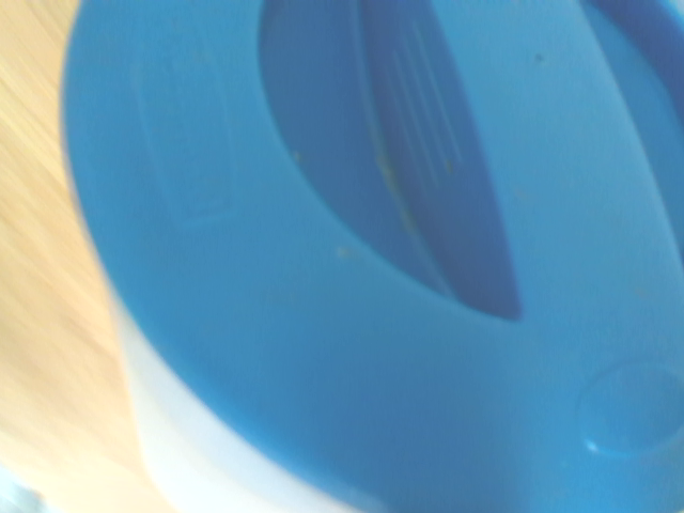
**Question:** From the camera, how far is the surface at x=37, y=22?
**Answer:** 34.8 cm.

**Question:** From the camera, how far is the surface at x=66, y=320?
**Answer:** 42.4 cm.

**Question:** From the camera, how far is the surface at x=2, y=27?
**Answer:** 34.4 cm.

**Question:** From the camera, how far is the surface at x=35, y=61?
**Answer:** 35.5 cm.

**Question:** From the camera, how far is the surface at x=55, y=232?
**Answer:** 40.5 cm.

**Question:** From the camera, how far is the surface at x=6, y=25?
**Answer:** 34.5 cm.

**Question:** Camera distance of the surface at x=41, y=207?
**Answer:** 39.7 cm or so.

